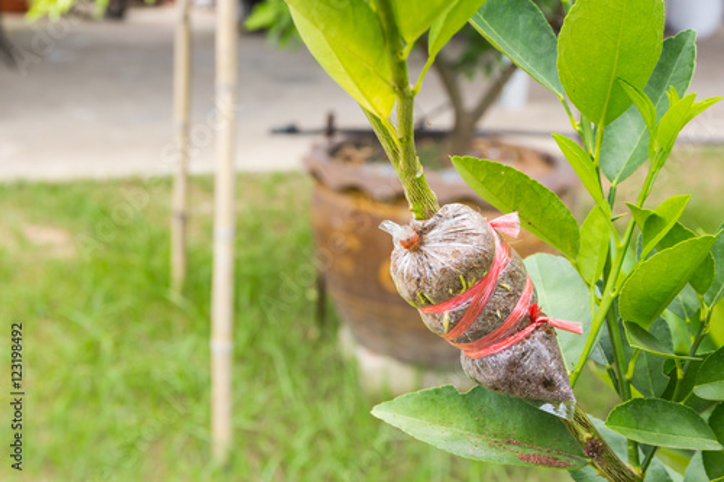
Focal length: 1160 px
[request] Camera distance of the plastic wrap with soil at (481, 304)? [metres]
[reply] 0.476 metres.
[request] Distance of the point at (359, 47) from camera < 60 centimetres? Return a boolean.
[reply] True
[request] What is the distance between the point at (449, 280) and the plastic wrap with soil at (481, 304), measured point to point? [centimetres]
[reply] 1.8 centimetres.
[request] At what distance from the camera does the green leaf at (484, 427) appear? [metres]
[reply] 0.513 metres.
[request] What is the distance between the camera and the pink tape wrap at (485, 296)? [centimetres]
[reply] 47.6 centimetres.
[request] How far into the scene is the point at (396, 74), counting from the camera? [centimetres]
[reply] 41.8 centimetres.
